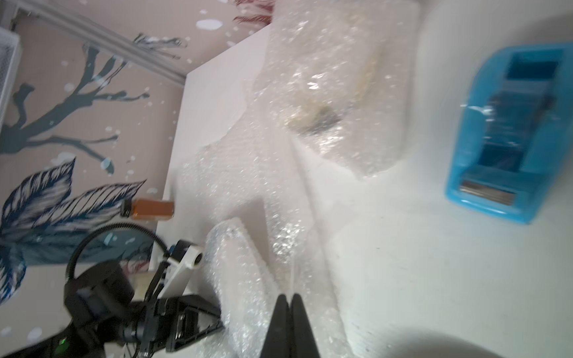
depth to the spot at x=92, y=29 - 55.4 centimetres.
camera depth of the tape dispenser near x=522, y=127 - 12.7 centimetres.
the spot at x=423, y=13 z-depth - 21.5 centimetres.
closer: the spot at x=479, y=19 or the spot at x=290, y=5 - The spot at x=479, y=19.
